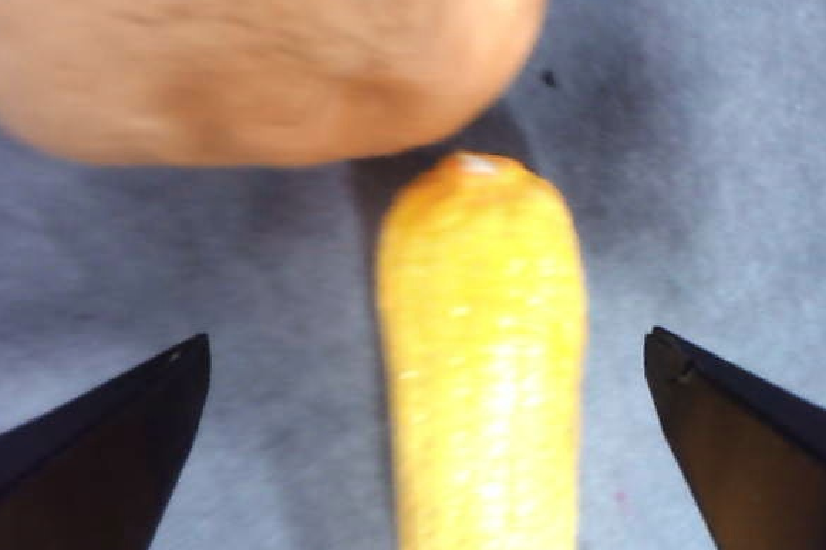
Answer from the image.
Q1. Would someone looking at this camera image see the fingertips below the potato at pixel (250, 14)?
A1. Yes.

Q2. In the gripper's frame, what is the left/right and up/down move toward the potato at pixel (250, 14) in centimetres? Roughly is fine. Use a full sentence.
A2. Relative to where the gripper currently aims, the potato at pixel (250, 14) lies 3 cm to the left and 7 cm up.

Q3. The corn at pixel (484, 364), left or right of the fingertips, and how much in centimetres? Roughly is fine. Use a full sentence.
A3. The lateral shift required before the jaws line up with the corn at pixel (484, 364) is 1 cm to the right.

